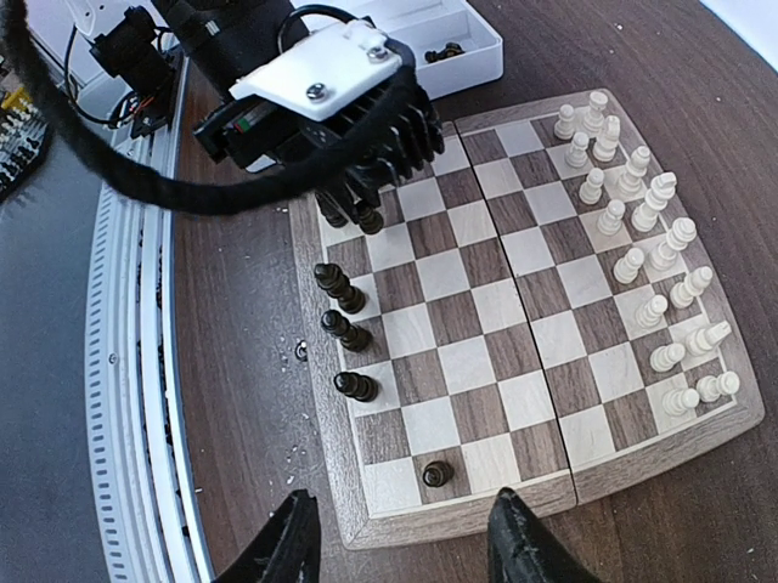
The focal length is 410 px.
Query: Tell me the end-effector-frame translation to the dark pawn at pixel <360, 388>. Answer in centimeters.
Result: left 2.1; down 5.4; forward 12.1
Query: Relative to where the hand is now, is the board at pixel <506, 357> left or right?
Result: right
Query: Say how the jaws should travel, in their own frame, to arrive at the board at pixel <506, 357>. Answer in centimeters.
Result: right 6.4; down 4.6; forward 14.0
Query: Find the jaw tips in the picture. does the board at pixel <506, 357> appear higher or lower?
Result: higher
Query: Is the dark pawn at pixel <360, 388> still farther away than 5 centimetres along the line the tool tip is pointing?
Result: yes
